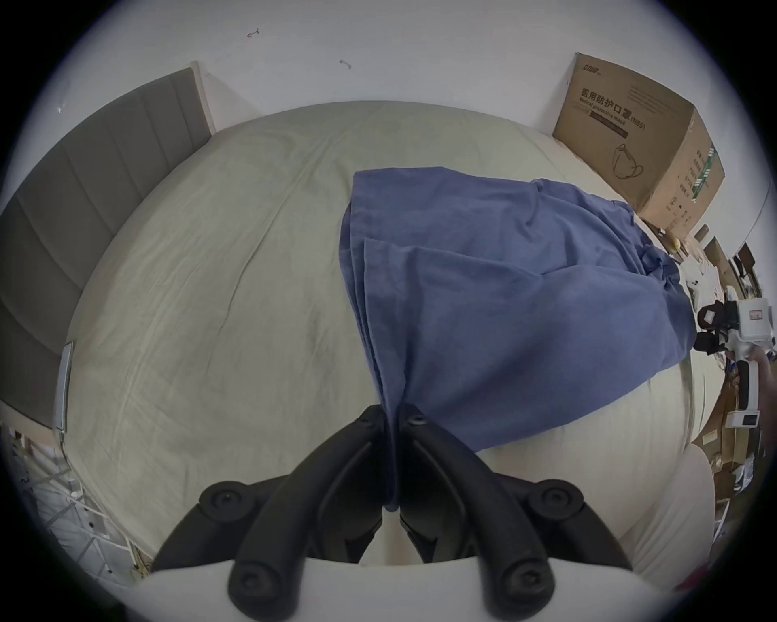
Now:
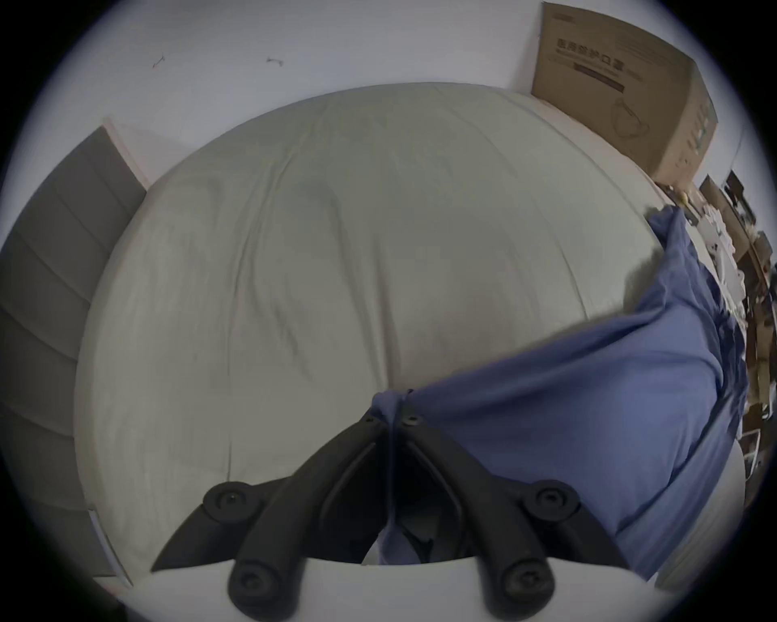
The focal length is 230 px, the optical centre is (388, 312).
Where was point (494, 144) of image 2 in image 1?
[477, 154]
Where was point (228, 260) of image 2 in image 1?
[295, 173]
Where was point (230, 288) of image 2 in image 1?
[294, 183]
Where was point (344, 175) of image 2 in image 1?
[374, 151]
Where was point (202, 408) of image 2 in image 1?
[256, 225]
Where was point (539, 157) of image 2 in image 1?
[509, 166]
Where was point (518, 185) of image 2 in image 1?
[477, 173]
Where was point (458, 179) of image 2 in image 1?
[438, 164]
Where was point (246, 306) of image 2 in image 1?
[303, 190]
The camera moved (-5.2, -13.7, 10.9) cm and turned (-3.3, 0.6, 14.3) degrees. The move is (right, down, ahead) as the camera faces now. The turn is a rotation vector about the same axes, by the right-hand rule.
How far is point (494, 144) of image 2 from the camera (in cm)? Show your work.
Same point in image 1: (477, 154)
Lens distortion: too large to triangulate
Depth ≈ 22.6 cm
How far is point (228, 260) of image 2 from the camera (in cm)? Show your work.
Same point in image 1: (295, 173)
Lens distortion: too large to triangulate
Depth ≈ 16.6 cm
